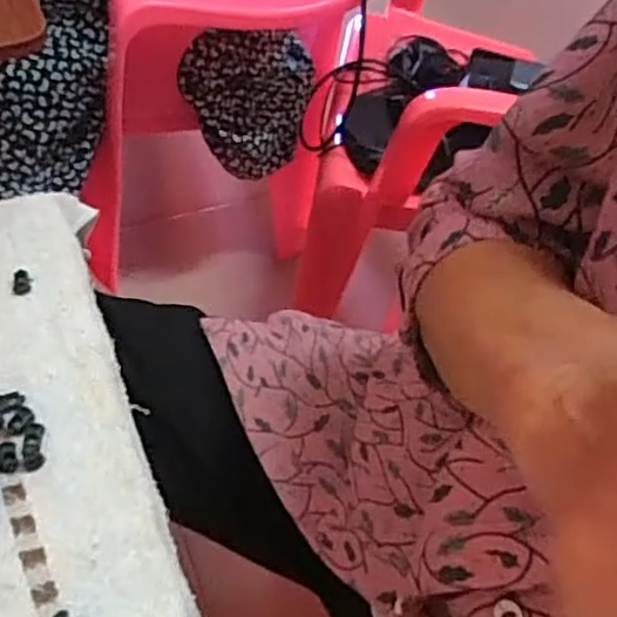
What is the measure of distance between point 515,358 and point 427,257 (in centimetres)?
11.9

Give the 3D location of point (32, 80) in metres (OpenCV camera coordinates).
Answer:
(-0.283, -0.233, 0.720)

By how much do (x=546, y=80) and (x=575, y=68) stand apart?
1.2 cm

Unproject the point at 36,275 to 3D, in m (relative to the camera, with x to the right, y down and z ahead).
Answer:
(-0.169, -0.021, 0.453)

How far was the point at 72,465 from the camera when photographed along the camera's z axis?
395 millimetres

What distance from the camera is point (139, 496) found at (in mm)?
396

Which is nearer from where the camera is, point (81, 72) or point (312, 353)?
point (312, 353)

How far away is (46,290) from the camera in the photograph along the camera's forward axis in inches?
17.74

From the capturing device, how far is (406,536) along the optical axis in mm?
417

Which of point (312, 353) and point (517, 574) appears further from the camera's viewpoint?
point (312, 353)

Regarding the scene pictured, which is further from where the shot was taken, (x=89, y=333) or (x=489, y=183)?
(x=89, y=333)

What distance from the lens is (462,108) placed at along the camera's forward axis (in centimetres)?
64.7

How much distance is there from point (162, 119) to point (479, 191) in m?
0.551

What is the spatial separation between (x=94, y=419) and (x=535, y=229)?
0.809ft

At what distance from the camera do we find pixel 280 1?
69.8cm

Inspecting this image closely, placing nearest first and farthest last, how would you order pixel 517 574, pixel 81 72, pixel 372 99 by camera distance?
pixel 517 574, pixel 81 72, pixel 372 99

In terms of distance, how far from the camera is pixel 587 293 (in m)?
0.298

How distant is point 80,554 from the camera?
37.3 centimetres

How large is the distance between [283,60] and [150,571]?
65.1 cm

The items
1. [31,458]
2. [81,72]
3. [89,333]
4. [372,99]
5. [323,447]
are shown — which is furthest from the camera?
[372,99]

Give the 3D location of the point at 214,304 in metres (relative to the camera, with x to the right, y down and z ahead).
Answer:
(-0.127, -0.008, 0.996)

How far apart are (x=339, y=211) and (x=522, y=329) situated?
575 mm

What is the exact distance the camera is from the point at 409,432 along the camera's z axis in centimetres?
45.2
